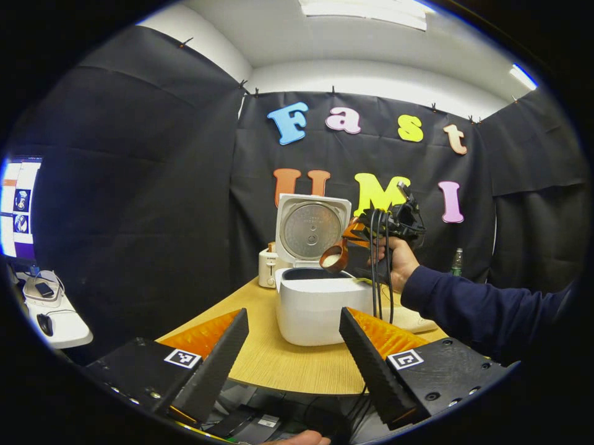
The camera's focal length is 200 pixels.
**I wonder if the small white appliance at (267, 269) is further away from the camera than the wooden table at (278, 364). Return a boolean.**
True

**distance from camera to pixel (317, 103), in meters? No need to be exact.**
About 1.05 m from the camera.

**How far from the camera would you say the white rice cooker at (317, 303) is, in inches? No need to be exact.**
I'd say 13 in.

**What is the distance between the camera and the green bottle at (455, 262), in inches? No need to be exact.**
Roughly 27 in.

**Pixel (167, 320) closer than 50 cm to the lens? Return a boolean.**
False

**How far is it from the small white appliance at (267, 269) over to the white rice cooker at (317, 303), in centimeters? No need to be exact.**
About 42 cm apart.

